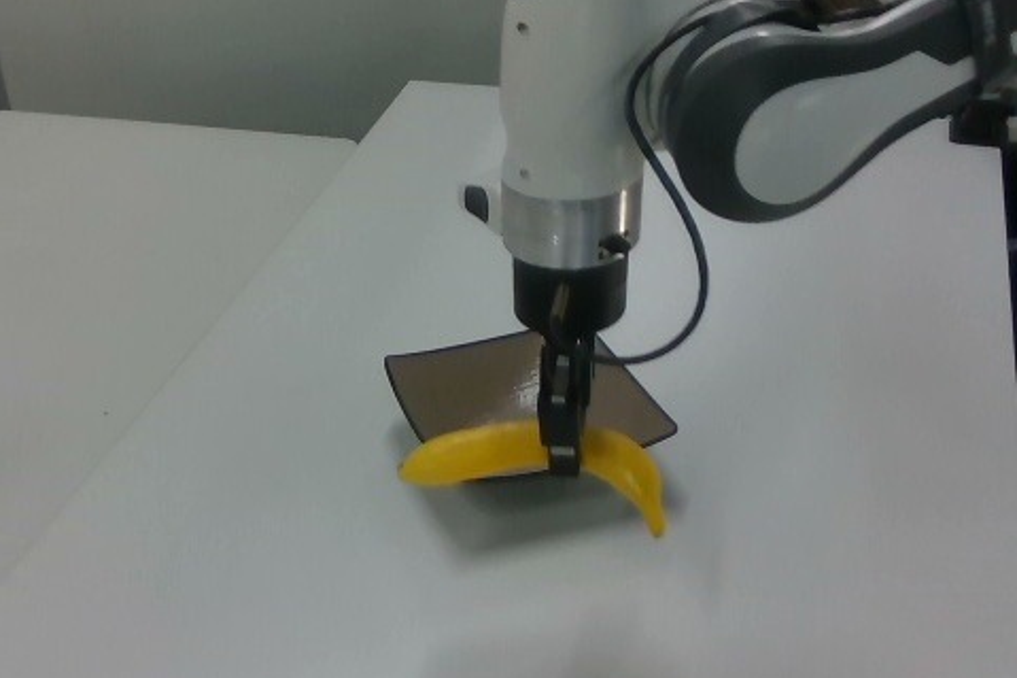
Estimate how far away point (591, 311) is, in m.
0.833
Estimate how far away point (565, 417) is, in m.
0.854
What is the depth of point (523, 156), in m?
0.784
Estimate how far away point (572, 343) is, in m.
0.846
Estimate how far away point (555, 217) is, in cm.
78.9
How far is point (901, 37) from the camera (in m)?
0.667
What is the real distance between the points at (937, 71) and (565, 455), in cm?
34.8
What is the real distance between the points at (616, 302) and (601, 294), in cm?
1.8
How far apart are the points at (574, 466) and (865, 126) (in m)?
0.325
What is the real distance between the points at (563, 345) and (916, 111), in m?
0.253
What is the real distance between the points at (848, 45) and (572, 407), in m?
0.274
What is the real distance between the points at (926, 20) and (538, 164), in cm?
22.0
